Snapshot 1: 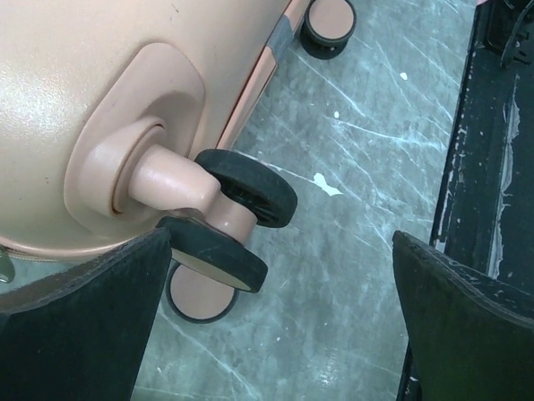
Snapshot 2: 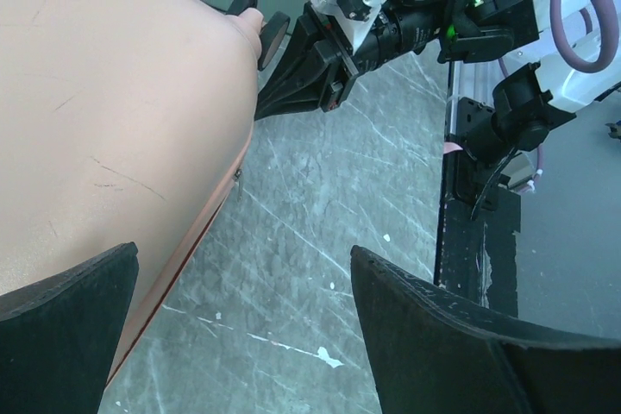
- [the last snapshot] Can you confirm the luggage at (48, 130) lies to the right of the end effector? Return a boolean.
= False
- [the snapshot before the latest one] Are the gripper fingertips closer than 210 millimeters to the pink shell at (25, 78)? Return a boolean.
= True
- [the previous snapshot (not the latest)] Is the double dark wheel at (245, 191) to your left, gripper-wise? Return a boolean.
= True
